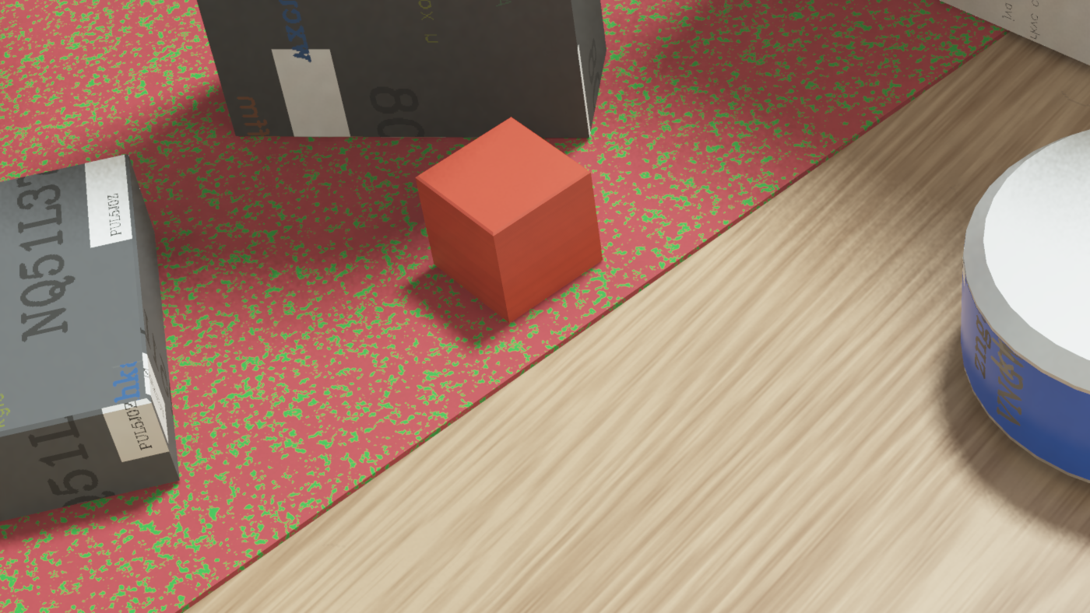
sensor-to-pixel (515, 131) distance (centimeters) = 49.5
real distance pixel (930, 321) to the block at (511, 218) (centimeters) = 9.6
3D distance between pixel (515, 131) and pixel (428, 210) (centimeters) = 2.7
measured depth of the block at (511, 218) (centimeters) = 47.4
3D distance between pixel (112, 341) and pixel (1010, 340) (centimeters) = 19.0
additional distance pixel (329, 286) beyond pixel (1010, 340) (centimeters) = 7.8
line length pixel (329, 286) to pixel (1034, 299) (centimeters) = 16.7
